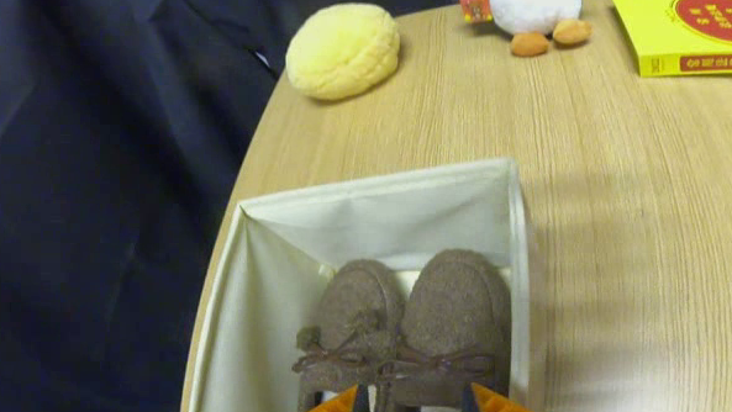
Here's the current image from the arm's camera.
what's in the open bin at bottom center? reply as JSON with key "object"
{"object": "pair of brown shoes"}

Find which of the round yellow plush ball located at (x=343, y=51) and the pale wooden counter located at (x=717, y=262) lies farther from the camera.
The round yellow plush ball is further.

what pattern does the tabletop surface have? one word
woodgrain

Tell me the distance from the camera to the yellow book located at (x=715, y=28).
I'd estimate 11.9 inches.

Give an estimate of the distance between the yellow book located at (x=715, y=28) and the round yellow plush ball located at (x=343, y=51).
~18.9 inches

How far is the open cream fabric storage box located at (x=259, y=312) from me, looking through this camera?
It's roughly 11.1 inches from the lens.

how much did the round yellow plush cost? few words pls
can't tell from the photo

